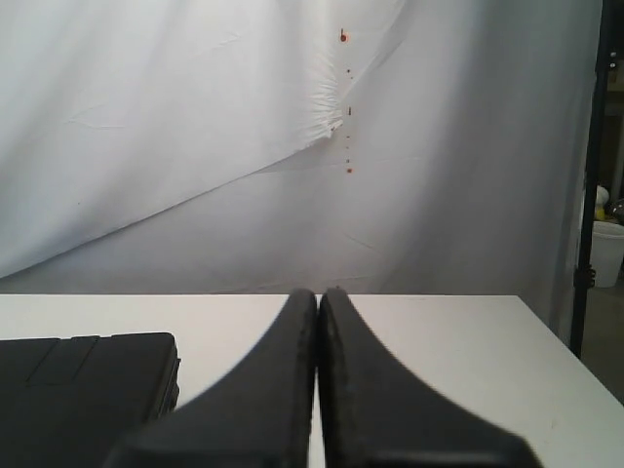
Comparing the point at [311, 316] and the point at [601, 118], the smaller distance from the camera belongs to the point at [311, 316].
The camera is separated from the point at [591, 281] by 37.6 inches.
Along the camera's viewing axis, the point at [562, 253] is 38.9 inches out.
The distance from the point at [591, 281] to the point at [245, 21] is 32.4 inches.
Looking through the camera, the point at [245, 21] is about 33.2 inches away.
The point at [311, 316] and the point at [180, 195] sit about 34.4 inches from each other.
